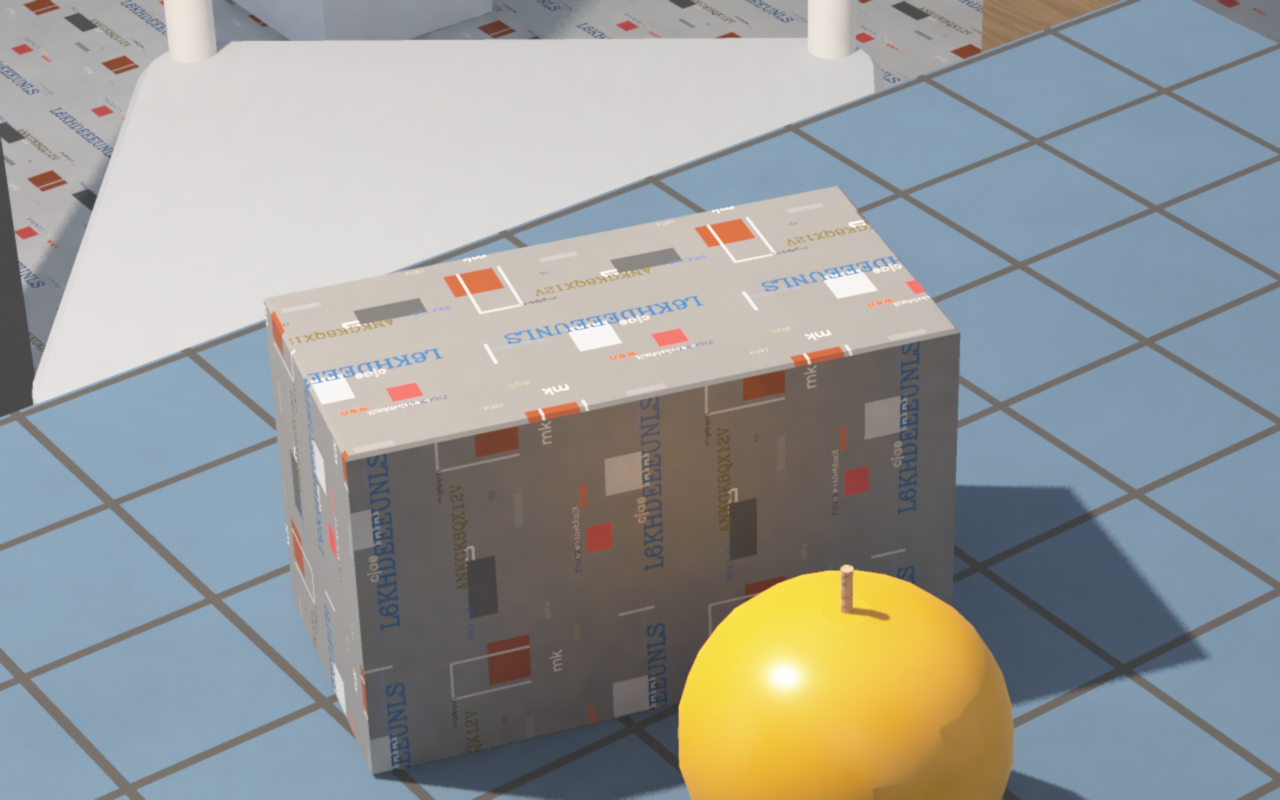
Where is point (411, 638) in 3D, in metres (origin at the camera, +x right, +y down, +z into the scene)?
(-0.048, 0.051, 0.723)

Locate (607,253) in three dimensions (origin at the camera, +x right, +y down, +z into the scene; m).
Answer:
(-0.007, -0.033, 0.761)

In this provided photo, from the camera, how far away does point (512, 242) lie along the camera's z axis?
933mm

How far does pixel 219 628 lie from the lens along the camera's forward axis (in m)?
0.79

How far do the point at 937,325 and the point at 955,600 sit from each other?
85 millimetres

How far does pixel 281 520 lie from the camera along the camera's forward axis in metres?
0.82

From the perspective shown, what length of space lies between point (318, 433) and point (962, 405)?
20.5cm

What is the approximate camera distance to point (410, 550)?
71.1 cm

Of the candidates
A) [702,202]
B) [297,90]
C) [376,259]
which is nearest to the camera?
[702,202]

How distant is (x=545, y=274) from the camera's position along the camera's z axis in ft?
2.47

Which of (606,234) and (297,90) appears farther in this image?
(297,90)

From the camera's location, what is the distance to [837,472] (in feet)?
2.42

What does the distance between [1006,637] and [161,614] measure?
19.5cm

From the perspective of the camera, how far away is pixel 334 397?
71.3 cm

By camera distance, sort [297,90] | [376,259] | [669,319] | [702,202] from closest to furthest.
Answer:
[669,319] → [702,202] → [376,259] → [297,90]

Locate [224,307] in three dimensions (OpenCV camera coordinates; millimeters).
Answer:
(-217, -48, 1782)

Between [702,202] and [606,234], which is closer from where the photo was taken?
[606,234]

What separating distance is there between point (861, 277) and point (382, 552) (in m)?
0.12

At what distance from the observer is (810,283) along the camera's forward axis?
74.8cm

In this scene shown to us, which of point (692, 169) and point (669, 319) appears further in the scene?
point (692, 169)

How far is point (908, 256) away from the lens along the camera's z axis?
0.92 meters

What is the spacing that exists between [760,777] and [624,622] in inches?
3.18

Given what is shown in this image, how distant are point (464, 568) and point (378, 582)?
1.9 cm
